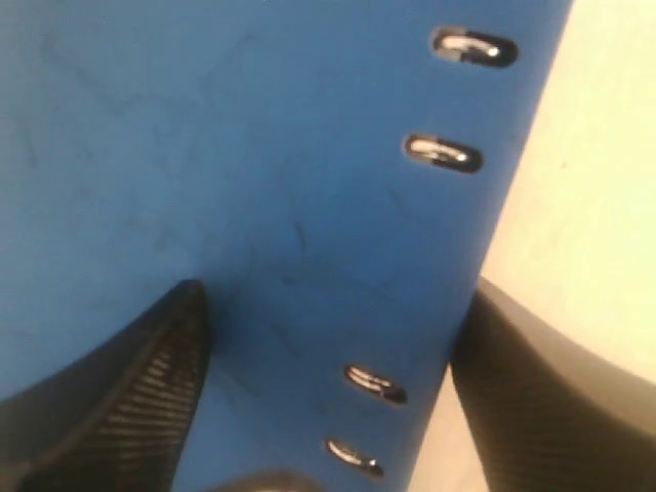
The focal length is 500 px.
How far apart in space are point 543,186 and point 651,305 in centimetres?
4.2

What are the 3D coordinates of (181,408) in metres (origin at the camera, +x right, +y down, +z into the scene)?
(-0.031, 0.040, 0.109)

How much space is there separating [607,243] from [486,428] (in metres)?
0.067

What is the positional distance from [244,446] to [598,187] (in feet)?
0.420

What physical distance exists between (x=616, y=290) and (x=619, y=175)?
32 mm

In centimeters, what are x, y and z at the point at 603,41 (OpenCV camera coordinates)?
(8.2, -5.4, 15.1)

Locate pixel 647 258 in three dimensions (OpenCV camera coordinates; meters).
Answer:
(0.088, 0.010, 0.140)

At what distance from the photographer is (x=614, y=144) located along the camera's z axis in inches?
5.75

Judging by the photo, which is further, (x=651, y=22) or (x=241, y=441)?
(x=651, y=22)

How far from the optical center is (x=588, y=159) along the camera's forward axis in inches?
5.76

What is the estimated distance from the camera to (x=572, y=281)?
0.465 feet

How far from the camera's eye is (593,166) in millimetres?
146

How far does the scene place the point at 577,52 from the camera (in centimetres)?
15.2

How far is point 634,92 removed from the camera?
14.7 cm

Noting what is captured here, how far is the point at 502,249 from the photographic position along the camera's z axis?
145 millimetres

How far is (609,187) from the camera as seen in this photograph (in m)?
0.144

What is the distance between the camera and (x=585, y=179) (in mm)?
145

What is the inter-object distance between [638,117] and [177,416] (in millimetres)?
145

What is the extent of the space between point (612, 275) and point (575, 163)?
33mm

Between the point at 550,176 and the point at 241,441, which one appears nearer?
the point at 241,441
